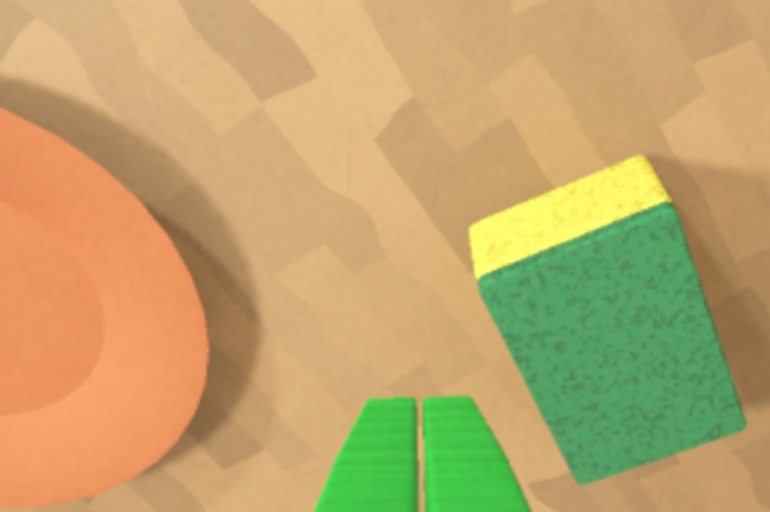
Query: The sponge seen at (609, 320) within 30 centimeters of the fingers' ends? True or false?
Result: True.
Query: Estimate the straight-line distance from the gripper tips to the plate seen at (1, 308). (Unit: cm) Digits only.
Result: 21.8
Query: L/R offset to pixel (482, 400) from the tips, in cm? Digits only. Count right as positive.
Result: 2.3
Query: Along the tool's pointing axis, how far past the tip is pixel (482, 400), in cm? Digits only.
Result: 15.9
